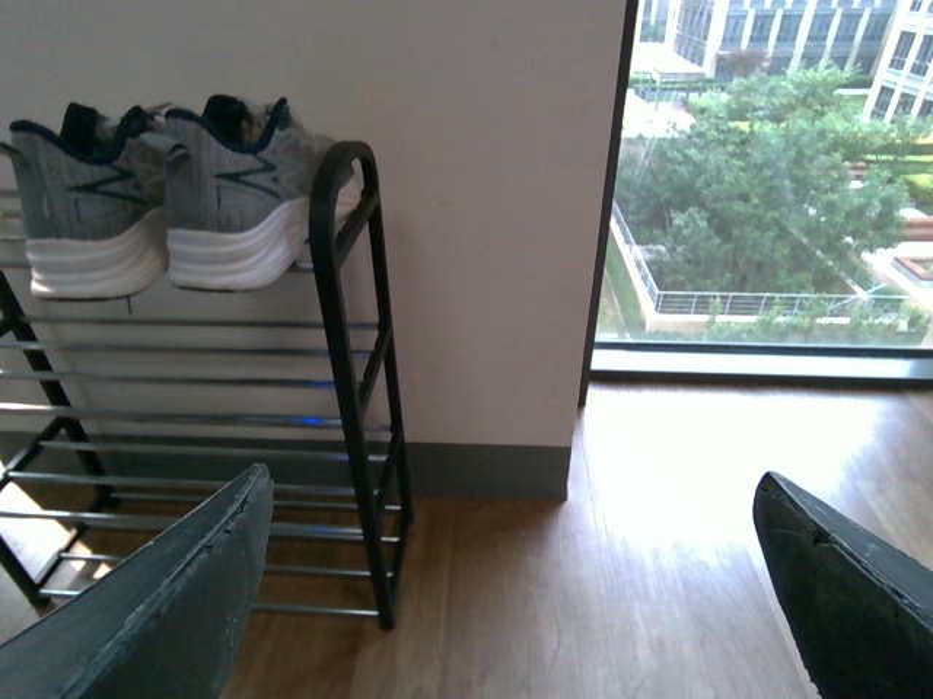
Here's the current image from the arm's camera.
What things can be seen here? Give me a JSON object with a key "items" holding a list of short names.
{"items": ["pair of grey shoes", "shoe rack", "wall", "dark baseboard", "wooden floor", "large window", "trees outside", "railing outside", "buildings outside", "two dark gripper fingers"]}
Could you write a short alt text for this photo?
A metal rack stands against a pale wall beside a large window, seen between two dark gripper fingers.
how much do we shift the wrist sideways to center the fingers on the shoe rack at 352,380
3.9 inches to the left
How far does the hand need to go straight ahead to be even with the shoe rack at 352,380?
12.2 inches
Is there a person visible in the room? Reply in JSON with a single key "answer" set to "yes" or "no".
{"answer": "no"}
